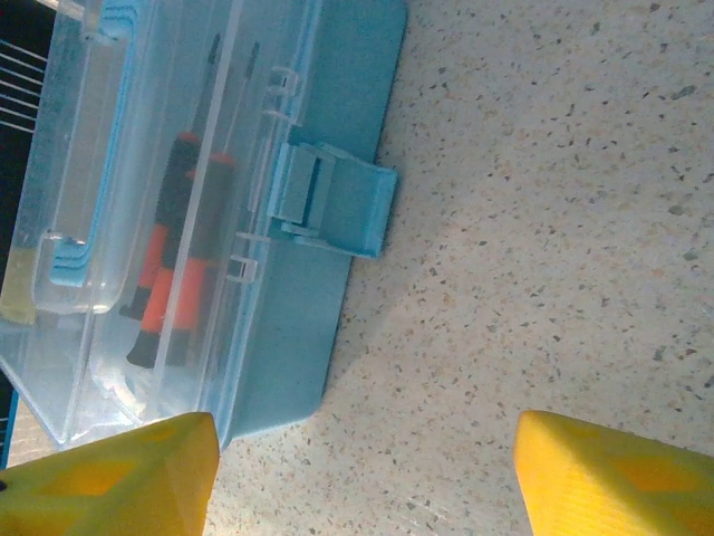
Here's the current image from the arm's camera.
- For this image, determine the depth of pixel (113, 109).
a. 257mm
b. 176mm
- b. 176mm
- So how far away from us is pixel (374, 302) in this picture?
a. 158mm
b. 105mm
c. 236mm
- c. 236mm
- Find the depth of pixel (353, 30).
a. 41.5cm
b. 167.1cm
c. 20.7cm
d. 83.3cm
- c. 20.7cm
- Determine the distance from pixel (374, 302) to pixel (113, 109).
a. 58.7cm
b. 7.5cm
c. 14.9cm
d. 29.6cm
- c. 14.9cm
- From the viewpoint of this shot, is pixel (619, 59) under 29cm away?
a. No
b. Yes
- b. Yes
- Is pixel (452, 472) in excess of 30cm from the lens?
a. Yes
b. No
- b. No
